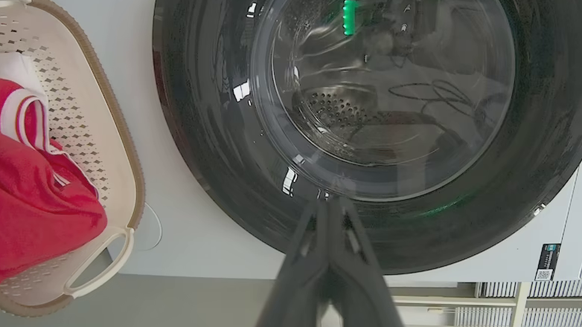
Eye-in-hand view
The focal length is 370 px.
Give the depth of the surface at (77, 82) relative to the camera.
A. 17 in B. 24 in
Answer:
A
Of the two, the surface at (183, 154) and the surface at (97, 309), which one is farther back?
A. the surface at (183, 154) B. the surface at (97, 309)
Answer:
B
Using depth, how far is the surface at (49, 117) from the surface at (97, 309)?
A. 8 in B. 12 in
Answer:
B
Measure how much further back the surface at (49, 117) is relative to the surface at (240, 33).
A. 1 in B. 2 in C. 3 in D. 7 in
Answer:
C
Report the depth value at the surface at (303, 131).
A. 5 in B. 9 in C. 17 in
Answer:
C
Please tell me the depth of the surface at (295, 153) as seen from the camera.
A. 4 in B. 18 in C. 8 in
Answer:
B
